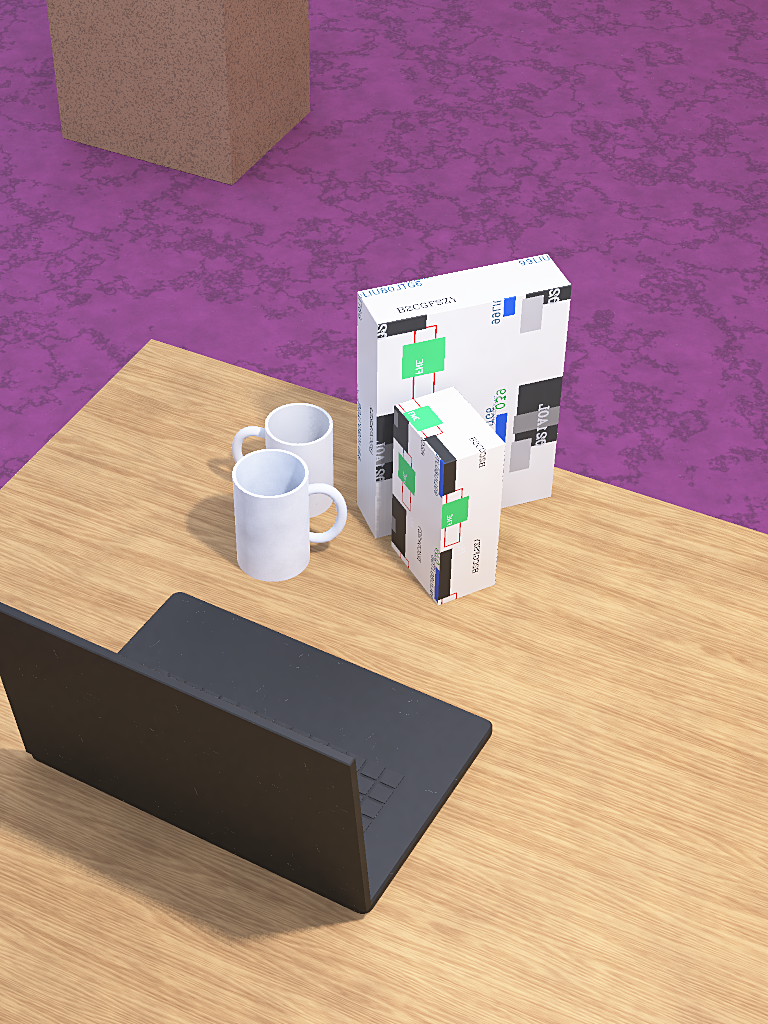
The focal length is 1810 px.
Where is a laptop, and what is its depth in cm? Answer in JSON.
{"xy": [240, 753], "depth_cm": 138.5}
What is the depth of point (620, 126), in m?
4.21
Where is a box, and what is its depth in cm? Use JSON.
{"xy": [473, 353], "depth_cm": 170.5}
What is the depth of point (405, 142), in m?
4.14
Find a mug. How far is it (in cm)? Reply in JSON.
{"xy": [280, 518], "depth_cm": 171.6}
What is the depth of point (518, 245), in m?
3.83
